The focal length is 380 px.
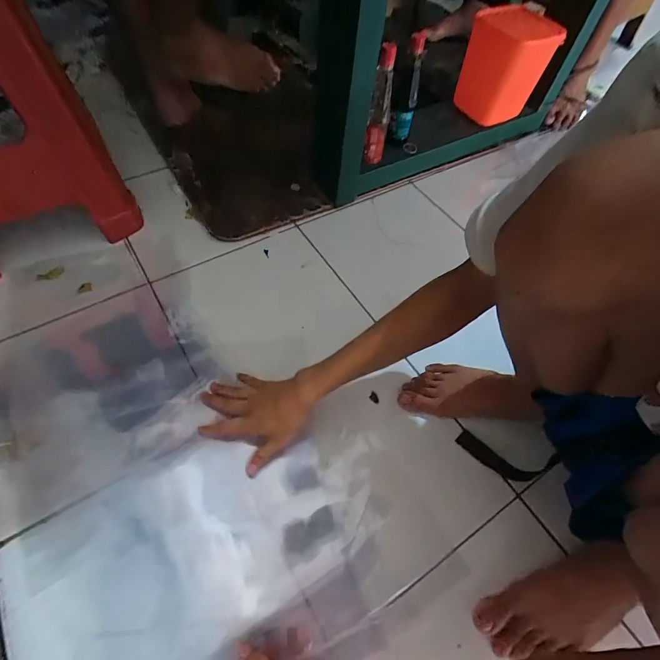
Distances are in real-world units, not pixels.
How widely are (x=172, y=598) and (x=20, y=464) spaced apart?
0.269 m

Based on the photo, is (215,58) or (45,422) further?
(215,58)

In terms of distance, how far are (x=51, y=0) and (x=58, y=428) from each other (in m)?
1.308

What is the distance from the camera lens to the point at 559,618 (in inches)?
16.77

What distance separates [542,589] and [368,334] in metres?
0.358

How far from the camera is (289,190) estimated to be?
817 millimetres

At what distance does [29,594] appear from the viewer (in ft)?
1.407

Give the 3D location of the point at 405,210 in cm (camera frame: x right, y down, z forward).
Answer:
(17.4, -27.5, 88.5)

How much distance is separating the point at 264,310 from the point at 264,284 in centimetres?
5.1

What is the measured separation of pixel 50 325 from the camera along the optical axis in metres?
0.614

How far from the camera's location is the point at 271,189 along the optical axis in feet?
2.640

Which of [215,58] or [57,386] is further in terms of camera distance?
[215,58]

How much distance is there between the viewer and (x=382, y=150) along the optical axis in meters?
0.755

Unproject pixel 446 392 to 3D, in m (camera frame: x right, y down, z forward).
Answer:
(0.168, 0.090, 0.553)

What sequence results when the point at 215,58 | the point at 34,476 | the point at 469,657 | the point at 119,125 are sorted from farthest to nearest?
the point at 119,125 > the point at 215,58 > the point at 34,476 > the point at 469,657

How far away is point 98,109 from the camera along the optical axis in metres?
0.907

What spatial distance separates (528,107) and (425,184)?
0.964ft

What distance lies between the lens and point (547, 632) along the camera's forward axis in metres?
0.419

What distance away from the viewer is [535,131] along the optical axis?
0.941 m

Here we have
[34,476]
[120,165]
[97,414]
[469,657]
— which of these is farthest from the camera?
[120,165]

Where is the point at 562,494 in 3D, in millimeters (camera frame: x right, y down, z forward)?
(306, 217, 505)

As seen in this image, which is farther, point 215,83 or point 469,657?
point 215,83

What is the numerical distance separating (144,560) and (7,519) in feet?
0.578
